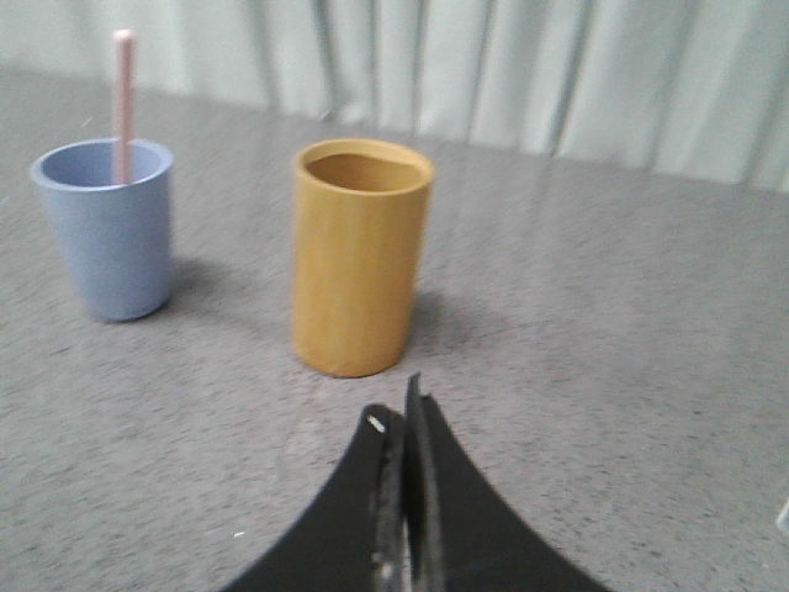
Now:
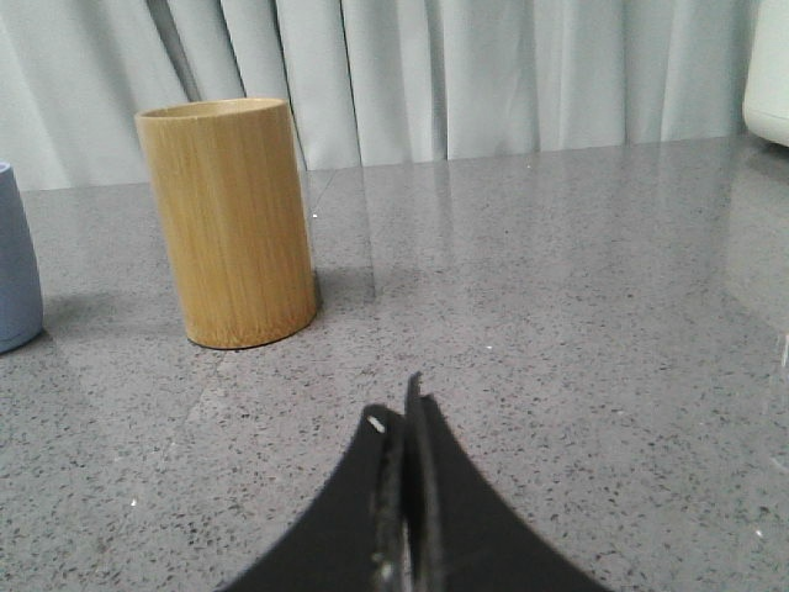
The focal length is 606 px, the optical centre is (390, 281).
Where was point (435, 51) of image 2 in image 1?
[577, 44]
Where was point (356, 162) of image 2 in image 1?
[465, 136]
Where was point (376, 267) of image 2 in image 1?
[465, 300]
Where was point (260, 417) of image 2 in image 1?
hidden
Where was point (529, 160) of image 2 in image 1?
[640, 183]
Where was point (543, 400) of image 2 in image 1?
[590, 526]
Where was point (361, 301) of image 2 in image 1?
[446, 345]
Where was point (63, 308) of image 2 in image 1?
[182, 276]
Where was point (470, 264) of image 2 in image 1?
[554, 323]
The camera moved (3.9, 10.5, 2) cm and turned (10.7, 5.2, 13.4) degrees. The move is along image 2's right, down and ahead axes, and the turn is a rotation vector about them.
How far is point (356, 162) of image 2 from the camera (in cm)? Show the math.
Same point in image 1: (465, 136)
Lens distortion: small
Without the rotation = (465, 136) rotated by (-10.7, -5.2, -13.4) degrees = (387, 245)
Shift in y = 245 - 162 = 83 px
Pixels from centre = 245 - 281 = -36 px
Depth = (focal length × move down - pixels from centre × move ahead) / shift = (606 × 10.5 - (-36) × 2) / 83 = (6363 - (-72)) / 83 = 6435 / 83 = 77.5 cm
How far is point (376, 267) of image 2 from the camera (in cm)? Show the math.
Same point in image 1: (465, 300)
Lens distortion: small
Without the rotation = (465, 300) rotated by (-10.7, -5.2, -13.4) degrees = (427, 402)
Shift in y = 402 - 267 = 135 px
Pixels from centre = 402 - 281 = 121 px
Depth = (focal length × move down - pixels from centre × move ahead) / shift = (606 × 10.5 - 121 × 2) / 135 = (6363 - 242) / 135 = 6121 / 135 = 45.3 cm
